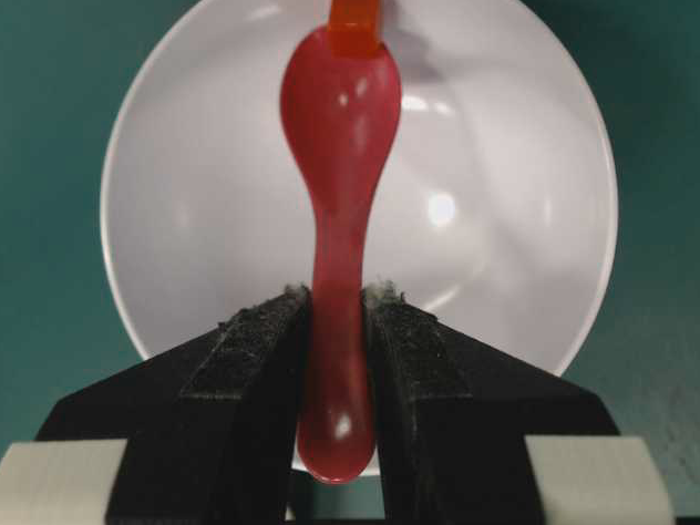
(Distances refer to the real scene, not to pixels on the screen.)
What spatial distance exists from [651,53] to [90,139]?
0.215 meters

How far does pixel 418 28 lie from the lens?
0.221m

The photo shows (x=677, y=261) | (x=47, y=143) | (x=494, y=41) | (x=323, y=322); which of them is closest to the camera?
(x=323, y=322)

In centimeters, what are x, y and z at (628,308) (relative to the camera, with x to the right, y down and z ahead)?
(9.9, 1.6, 25.7)

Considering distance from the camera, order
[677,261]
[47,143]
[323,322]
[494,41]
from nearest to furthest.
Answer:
[323,322], [494,41], [677,261], [47,143]

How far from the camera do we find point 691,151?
0.794 ft

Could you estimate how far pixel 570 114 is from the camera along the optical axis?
0.200m

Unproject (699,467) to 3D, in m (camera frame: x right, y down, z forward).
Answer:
(0.126, 0.074, 0.260)

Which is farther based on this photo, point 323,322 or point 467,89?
point 467,89

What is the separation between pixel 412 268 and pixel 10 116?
0.183 metres

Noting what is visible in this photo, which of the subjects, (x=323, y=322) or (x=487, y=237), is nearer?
(x=323, y=322)

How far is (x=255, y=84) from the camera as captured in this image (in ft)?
0.804

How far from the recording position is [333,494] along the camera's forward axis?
11.69 inches

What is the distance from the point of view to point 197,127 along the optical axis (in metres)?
0.240

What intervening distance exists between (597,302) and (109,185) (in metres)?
0.150

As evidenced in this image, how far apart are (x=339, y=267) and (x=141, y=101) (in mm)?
96

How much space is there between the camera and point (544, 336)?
0.694 ft

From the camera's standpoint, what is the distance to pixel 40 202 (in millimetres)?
308

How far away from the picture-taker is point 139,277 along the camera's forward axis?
235mm

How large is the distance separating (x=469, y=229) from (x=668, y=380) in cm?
9.0

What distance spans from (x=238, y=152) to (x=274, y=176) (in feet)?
0.050

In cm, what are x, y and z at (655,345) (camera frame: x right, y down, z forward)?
(10.9, 2.9, 25.7)

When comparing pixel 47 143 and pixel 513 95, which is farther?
pixel 47 143
